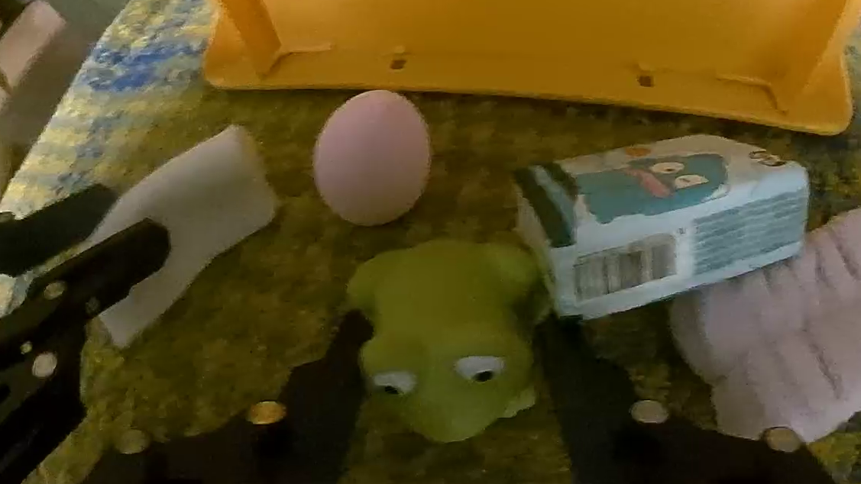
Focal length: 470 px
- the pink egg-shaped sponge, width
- 3.6cm
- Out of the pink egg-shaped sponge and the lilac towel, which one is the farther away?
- The pink egg-shaped sponge
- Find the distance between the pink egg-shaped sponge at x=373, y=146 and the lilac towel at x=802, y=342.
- 12.2cm
